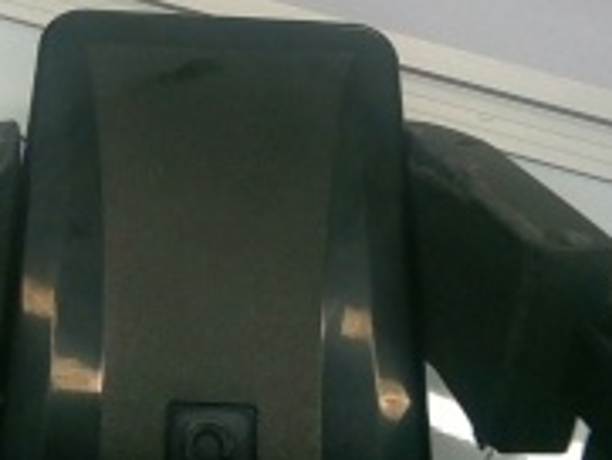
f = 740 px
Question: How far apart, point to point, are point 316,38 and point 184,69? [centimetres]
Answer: 1.9

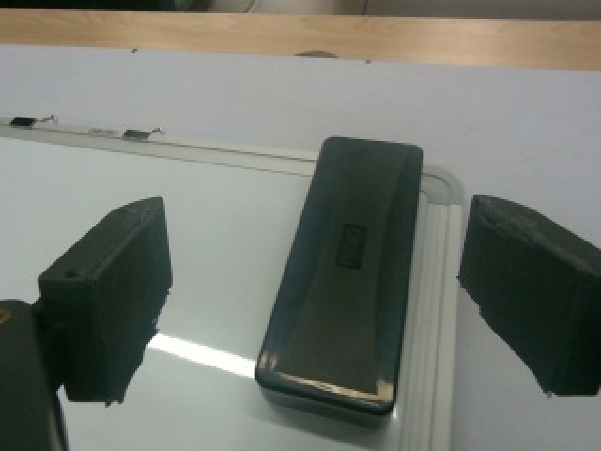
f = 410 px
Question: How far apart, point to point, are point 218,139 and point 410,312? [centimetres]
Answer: 16.5

